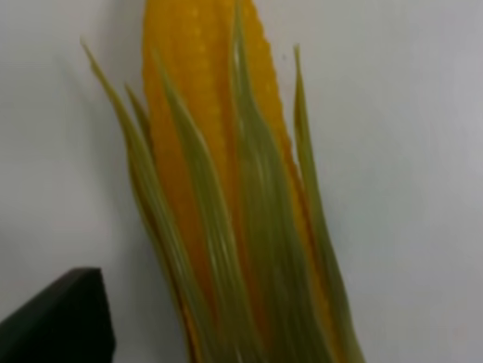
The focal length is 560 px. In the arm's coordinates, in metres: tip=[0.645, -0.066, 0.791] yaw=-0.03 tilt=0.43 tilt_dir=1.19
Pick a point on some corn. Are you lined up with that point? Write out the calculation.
Corn: at (228, 193)
Spot straight below the gripper: (298, 272)
Gap right in the picture ~ -0.018 m
Gap up in the picture ~ 0.019 m
Picture right, in the arm's axes = (cos(yaw), sin(yaw)) = (cos(-0.03), sin(-0.03)) = (1.000, -0.030)
Picture up, in the arm's axes = (-sin(yaw), cos(yaw)) = (0.030, 1.000)
Move = gap right * picture right + gap up * picture up = -0.018 * (1.000, -0.030) + 0.019 * (0.030, 1.000) = (-0.017, 0.020) m
New position = tip + move = (0.645, -0.066) + (-0.017, 0.020) = (0.628, -0.046) m
Length of the move = sqrt((-0.017)**2 + 0.020**2) = 0.026 m
Lined up (within 0.02 m)? 0.026 >= 0.02, so no
